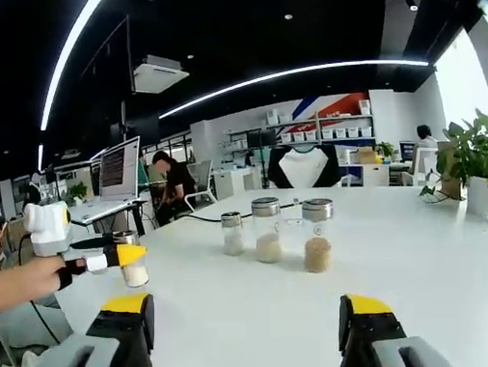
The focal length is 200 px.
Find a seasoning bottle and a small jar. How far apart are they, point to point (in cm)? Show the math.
Seasoning bottle: at (230, 220), depth ≈ 42.5 cm
Small jar: at (264, 207), depth ≈ 36.5 cm
Offset across the image ≈ 7.1 cm
Depth offset = 42.5 - 36.5 = 6.0 cm
Total distance = √(offset across the image² + depth offset²) = √(7.1² + 6.0²) = 9.3 cm
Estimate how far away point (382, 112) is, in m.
3.558
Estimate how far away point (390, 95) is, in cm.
333.6
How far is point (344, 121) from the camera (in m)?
4.145
